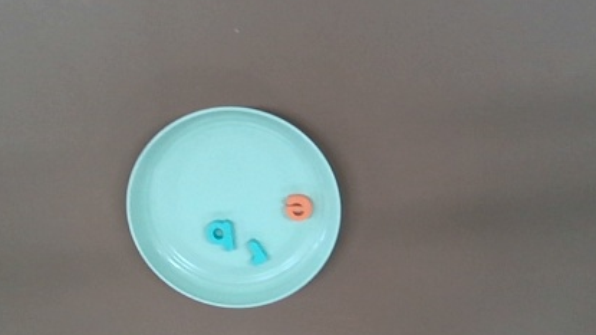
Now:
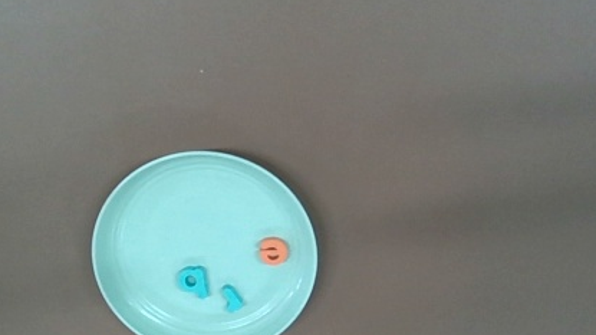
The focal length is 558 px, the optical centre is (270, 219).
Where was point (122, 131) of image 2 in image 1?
[159, 87]
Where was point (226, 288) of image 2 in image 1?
[251, 242]
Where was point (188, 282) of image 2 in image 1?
[216, 235]
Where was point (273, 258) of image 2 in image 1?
[298, 214]
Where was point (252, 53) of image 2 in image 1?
[285, 14]
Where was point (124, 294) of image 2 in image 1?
[154, 244]
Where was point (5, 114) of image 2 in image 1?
[48, 67]
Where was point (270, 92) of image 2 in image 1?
[301, 53]
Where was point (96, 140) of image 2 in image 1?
[134, 94]
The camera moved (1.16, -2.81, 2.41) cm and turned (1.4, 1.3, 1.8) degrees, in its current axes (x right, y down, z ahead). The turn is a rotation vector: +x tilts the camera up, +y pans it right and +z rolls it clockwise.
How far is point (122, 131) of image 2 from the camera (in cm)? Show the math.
In image 1: (159, 87)
Lens distortion: small
With the camera's turn undone = (159, 87) rotated by (-1.4, -1.3, -1.8) degrees = (143, 104)
Disparity in y = 104 - 131 = -27 px
Pixels from centre = 104 - 219 = -115 px
Depth = (focal length * move down - pixels from centre * move ahead) / disparity = (558 * (-2.81) - (-115) * 2.41) / (-27) = (-1567.98 - (-277.15)) / (-27) = -1290.83 / (-27) = 47.8 cm
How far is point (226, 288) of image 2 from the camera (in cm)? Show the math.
In image 1: (251, 242)
Lens distortion: small
With the camera's turn undone = (251, 242) rotated by (-1.4, -1.3, -1.8) degrees = (239, 256)
Disparity in y = 256 - 288 = -32 px
Pixels from centre = 256 - 219 = 37 px
Depth = (focal length * move down - pixels from centre * move ahead) / disparity = (558 * (-2.81) - 37 * 2.41) / (-32) = (-1567.98 - 89.17) / (-32) = -1657.15 / (-32) = 51.8 cm
